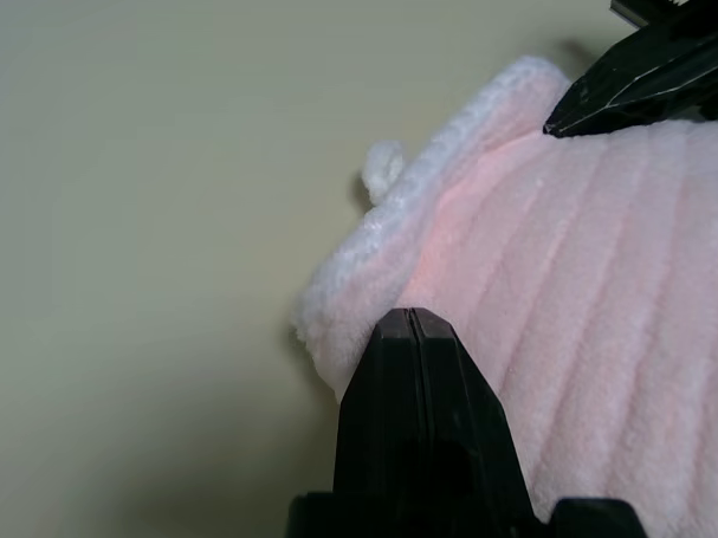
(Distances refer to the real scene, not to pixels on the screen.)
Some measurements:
Question: How much distance lies between point (515,130) and point (711,414), point to point? Round it.
Answer: The distance is about 11 centimetres.

Question: Where along the depth axis is point (78,536), counting from the camera? Round it.
Answer: The camera is 12 centimetres from point (78,536).

Question: Which object, point (457,387) or point (374,305), has more distance to the camera?
Answer: Point (374,305), by depth.

Question: Point (711,414) or point (515,130): which one is nearer the camera?
Answer: Point (711,414) is the nearer one.

Question: Can you tell how far point (509,323) is from the camera? Round it.
Answer: It's about 12 centimetres away.

Question: what is distance of point (8,416) to the camera
Round it.
Answer: Somewhere near 13 centimetres.

